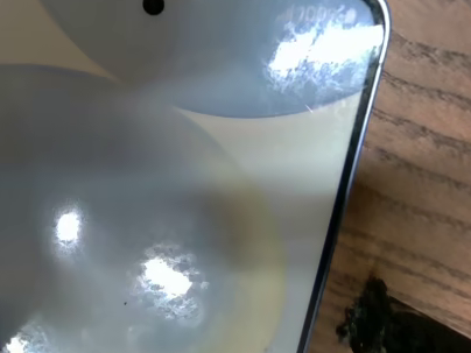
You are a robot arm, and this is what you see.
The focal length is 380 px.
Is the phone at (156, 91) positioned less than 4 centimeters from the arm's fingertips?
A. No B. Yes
A
